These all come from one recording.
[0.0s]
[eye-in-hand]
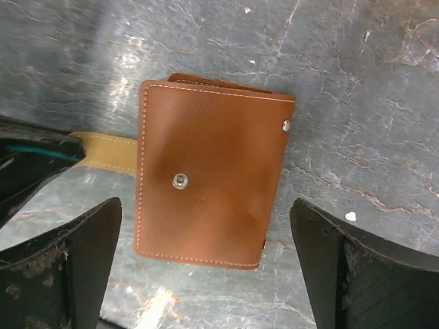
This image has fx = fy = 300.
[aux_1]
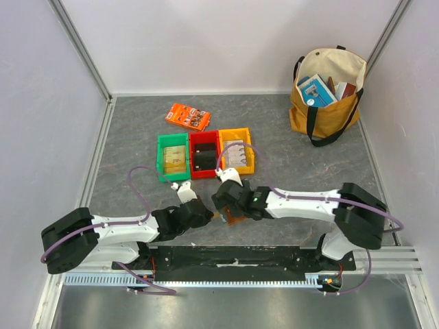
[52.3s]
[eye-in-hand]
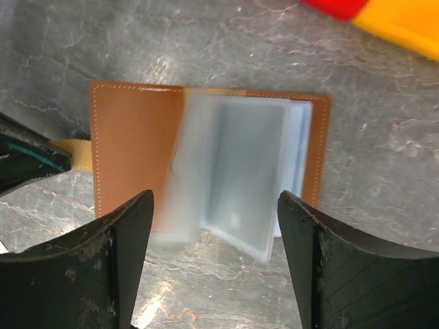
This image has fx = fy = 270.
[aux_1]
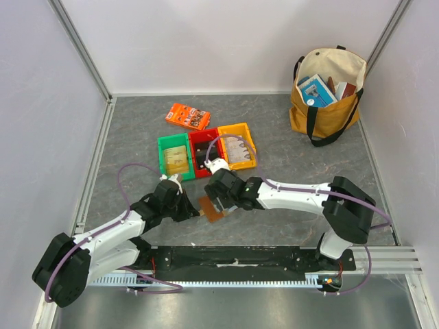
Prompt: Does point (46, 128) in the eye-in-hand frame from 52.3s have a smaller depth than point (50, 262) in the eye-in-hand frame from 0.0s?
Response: No.

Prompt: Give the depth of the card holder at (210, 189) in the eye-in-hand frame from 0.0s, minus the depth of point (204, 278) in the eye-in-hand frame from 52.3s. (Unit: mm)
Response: -53 millimeters.

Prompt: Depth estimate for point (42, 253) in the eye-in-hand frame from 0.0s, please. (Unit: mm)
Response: 80 millimeters.

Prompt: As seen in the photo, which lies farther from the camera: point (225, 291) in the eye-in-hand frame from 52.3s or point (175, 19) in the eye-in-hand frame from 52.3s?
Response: Point (225, 291) in the eye-in-hand frame from 52.3s.

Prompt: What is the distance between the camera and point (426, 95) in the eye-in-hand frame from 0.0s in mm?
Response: 172 millimeters.

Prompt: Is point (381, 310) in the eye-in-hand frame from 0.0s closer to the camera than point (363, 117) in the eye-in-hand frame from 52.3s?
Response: Yes.

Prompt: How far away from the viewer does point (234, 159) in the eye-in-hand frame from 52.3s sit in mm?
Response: 185 millimeters.

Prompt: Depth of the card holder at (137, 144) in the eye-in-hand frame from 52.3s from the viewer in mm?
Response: 179 millimeters.

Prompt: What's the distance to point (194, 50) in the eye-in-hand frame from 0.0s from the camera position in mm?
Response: 163 millimeters.

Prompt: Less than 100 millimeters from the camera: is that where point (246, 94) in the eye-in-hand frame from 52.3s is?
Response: No.

